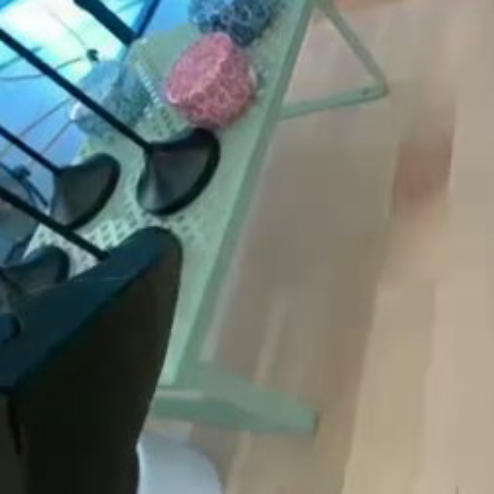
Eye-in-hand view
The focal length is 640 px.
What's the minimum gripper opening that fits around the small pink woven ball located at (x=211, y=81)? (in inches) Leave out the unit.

2.3

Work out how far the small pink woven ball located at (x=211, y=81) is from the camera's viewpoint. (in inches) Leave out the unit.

16.3

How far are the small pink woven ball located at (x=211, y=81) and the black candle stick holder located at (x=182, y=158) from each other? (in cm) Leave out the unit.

5.5

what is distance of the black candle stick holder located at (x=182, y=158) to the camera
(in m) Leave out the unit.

0.424

